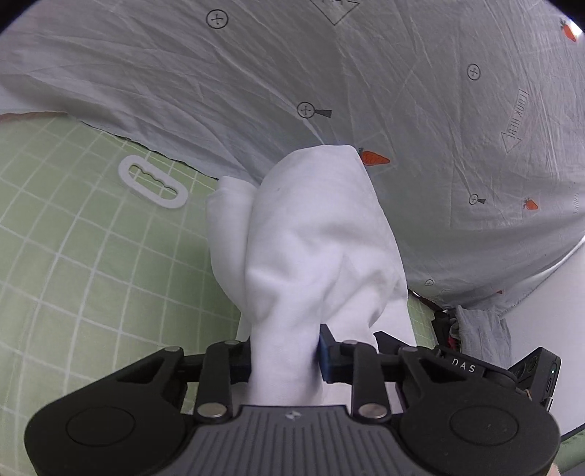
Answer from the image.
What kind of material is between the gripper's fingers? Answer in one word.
Fabric
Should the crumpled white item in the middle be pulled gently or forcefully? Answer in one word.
Gently
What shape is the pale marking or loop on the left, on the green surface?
A hollow, elongated oval
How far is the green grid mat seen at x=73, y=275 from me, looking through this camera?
about 0.171 m
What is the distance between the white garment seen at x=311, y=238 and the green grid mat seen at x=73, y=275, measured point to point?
about 0.193 m
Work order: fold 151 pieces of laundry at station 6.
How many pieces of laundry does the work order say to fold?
151 pieces
